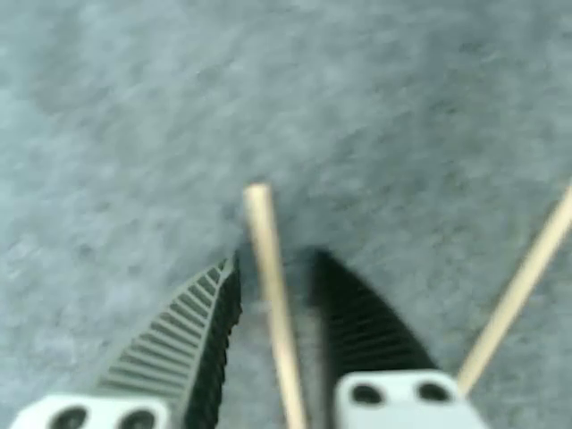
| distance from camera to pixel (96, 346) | 130 millimetres |
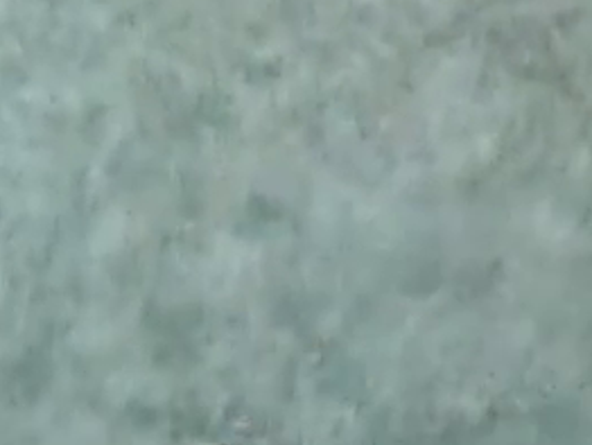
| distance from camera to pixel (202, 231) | 192 millimetres |
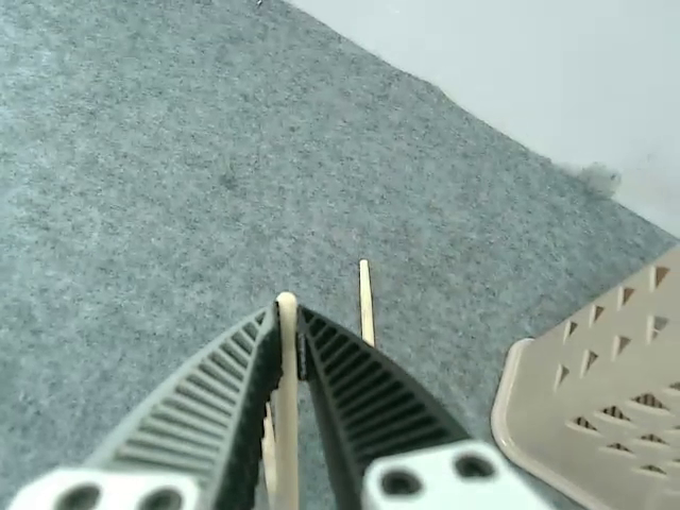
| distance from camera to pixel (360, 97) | 352 millimetres |
